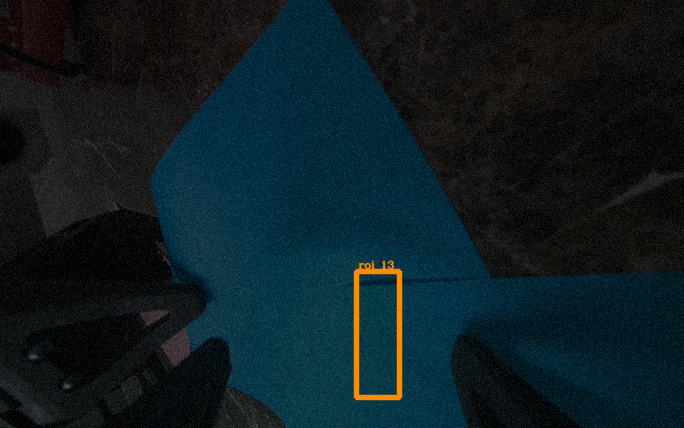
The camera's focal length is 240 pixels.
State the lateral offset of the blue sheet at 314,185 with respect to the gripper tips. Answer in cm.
left by 1.3 cm
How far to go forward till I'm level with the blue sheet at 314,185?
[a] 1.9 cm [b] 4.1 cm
b
